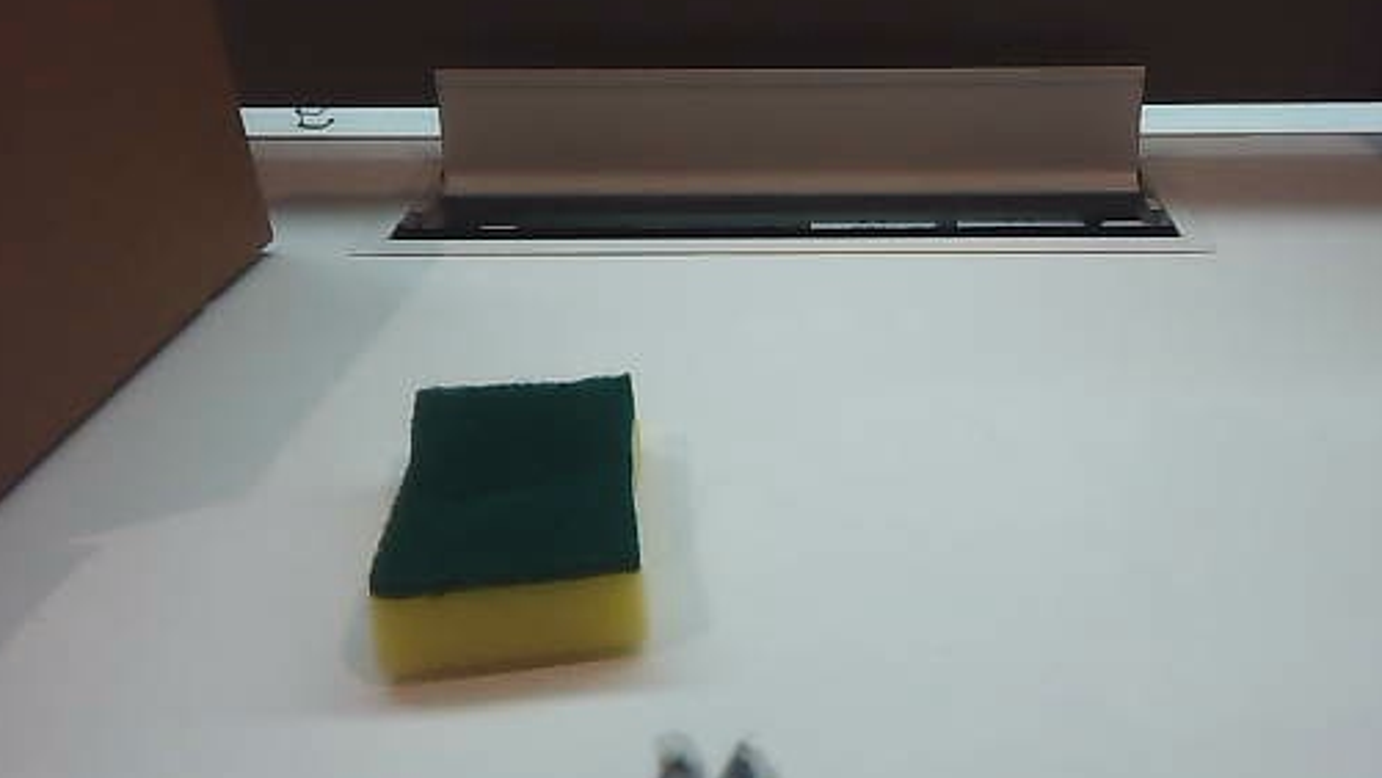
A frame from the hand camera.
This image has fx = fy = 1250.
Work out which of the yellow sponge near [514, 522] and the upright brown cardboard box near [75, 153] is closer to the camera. The yellow sponge.
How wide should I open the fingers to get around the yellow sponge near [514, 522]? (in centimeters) 6.9 centimeters.
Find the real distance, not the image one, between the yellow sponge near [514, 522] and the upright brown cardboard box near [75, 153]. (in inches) 9.0 inches.
